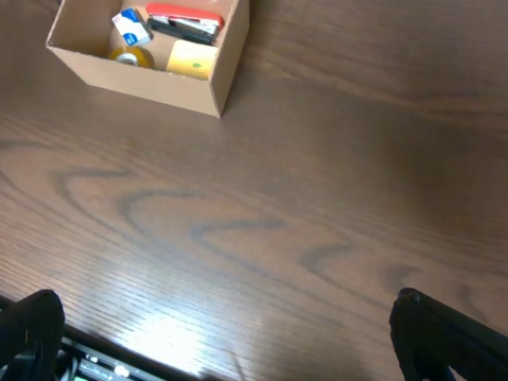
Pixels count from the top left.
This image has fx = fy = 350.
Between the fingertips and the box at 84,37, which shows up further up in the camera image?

In the camera image, the box at 84,37 appears further up.

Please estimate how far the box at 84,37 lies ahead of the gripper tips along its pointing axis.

About 39.0 cm, forward only.

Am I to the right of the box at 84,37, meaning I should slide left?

yes

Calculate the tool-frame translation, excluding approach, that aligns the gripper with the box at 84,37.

It's 17.3 cm left and 6.6 cm up in the gripper's frame.

